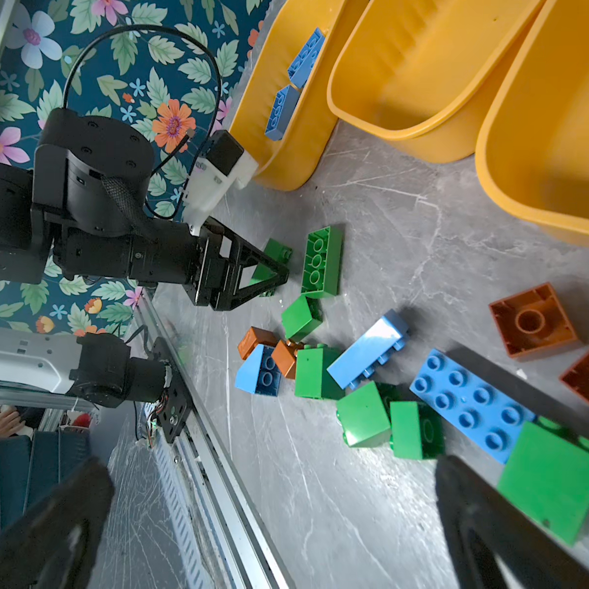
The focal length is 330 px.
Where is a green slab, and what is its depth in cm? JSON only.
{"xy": [317, 385], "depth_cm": 27.3}
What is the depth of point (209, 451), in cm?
41.7
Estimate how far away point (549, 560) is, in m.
0.06
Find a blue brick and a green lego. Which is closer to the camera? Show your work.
Blue brick: at (478, 408), depth ~ 19.3 cm
Green lego: at (553, 473), depth ~ 15.3 cm
Comparison: 15.3 < 19.3
Closer: green lego
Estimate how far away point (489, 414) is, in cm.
18.8
